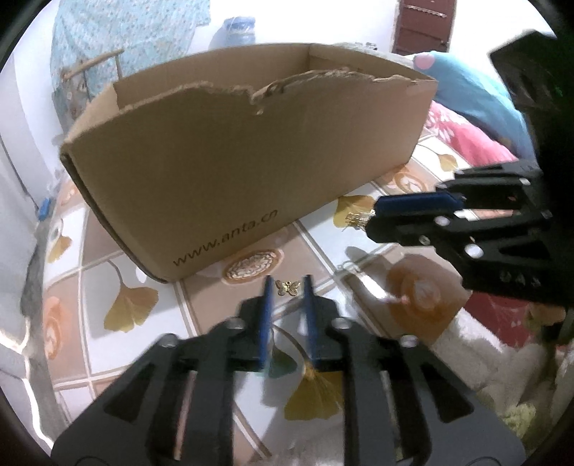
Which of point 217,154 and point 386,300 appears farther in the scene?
point 386,300

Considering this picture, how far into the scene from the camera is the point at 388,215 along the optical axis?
0.115 m

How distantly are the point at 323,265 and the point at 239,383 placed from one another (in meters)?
0.093

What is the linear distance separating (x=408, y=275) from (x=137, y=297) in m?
0.195

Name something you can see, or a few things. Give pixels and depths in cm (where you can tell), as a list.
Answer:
- gold butterfly charm [287,287]: 13.6 cm
- tablecloth [89,258]

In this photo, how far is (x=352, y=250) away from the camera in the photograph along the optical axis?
0.508 feet

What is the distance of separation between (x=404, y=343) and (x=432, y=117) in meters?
0.443

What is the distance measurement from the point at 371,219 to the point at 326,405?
0.110 m

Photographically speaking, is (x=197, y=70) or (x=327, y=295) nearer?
(x=327, y=295)

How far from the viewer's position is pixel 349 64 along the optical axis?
0.230m

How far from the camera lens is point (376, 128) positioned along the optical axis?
144 mm

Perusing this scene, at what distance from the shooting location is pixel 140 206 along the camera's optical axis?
0.080 meters

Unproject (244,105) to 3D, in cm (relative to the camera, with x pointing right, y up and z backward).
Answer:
(-1.7, 4.9, -7.6)

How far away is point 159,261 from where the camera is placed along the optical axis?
0.110 m

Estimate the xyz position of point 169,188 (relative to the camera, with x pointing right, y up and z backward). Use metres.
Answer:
(-0.051, 0.017, -0.084)

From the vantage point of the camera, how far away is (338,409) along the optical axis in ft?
0.289

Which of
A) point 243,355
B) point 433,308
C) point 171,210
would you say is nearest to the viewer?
point 243,355

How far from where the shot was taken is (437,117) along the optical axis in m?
0.321
